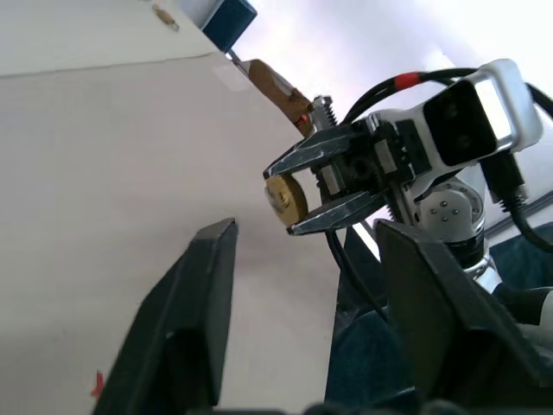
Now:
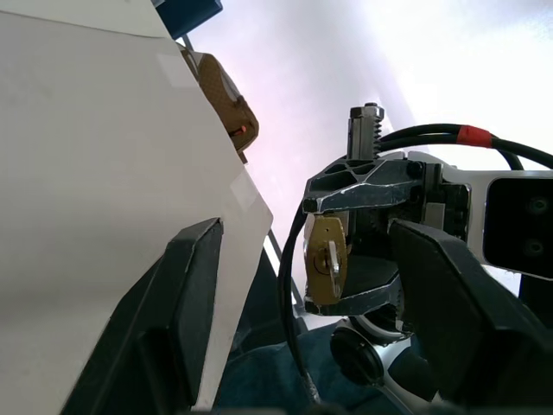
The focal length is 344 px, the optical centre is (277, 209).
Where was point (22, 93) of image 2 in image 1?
[126, 122]
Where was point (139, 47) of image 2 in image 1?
[197, 67]
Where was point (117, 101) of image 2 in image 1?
[191, 113]
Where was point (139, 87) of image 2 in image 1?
[205, 99]
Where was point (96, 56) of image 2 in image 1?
[167, 83]
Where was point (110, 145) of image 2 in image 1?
[195, 148]
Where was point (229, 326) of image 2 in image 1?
[328, 280]
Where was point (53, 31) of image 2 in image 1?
[134, 73]
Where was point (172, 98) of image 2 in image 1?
[233, 101]
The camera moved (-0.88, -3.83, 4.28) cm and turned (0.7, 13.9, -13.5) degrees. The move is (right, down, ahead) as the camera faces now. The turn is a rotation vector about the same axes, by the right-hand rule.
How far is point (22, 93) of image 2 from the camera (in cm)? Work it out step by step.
In image 1: (126, 122)
Lens distortion: too large to triangulate
Depth by eye ~ 26.8 cm
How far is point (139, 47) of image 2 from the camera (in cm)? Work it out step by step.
In image 1: (197, 67)
Lens distortion: small
Without the rotation = (197, 67) rotated by (-0.7, -13.9, 13.5) degrees = (143, 35)
Shift in y = 35 - 47 = -12 px
Pixels from centre = 35 - 209 = -174 px
Depth = (focal length * move down - pixels from centre * move ahead) / shift = (344 * (-3.83) - (-174) * 4.28) / (-12) = (-1317.52 - (-744.72)) / (-12) = -572.8 / (-12) = 47.7 cm
